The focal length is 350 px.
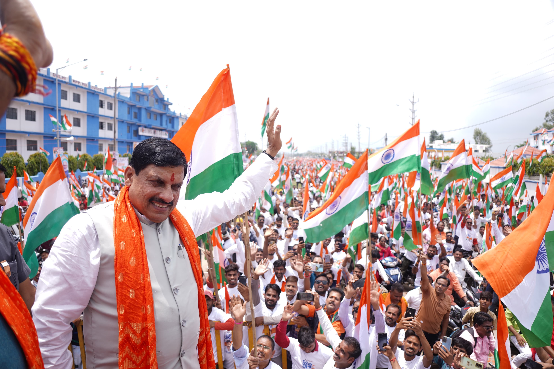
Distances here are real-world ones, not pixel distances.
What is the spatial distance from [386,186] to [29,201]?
33.1 ft

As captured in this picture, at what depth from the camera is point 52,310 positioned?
133 centimetres

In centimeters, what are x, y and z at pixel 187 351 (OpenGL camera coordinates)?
(-41, -76, -158)

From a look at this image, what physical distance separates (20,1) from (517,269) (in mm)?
3921

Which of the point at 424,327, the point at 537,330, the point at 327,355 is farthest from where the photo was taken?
the point at 424,327

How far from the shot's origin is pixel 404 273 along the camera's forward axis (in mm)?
7902

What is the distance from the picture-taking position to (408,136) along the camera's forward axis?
6.43m

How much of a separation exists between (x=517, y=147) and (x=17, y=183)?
32278 mm

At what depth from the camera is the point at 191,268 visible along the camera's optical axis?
1.68 metres

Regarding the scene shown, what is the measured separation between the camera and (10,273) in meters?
2.20

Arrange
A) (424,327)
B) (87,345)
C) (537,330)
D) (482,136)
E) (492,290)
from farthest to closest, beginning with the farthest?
(482,136)
(492,290)
(424,327)
(537,330)
(87,345)

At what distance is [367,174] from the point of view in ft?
16.0

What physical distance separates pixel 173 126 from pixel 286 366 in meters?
55.5

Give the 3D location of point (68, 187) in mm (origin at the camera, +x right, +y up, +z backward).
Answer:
(-3151, -48, -5242)

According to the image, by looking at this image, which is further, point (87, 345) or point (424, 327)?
point (424, 327)

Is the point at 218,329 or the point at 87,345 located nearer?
the point at 87,345

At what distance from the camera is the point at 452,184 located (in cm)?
1326

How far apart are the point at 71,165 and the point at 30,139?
27.4ft

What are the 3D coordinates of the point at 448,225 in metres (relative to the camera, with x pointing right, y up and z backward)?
(5.59, -1.33, -11.32)

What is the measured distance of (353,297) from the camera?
5.10 meters

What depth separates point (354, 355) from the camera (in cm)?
348

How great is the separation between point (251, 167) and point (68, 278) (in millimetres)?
1123

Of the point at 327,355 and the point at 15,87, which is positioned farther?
the point at 327,355
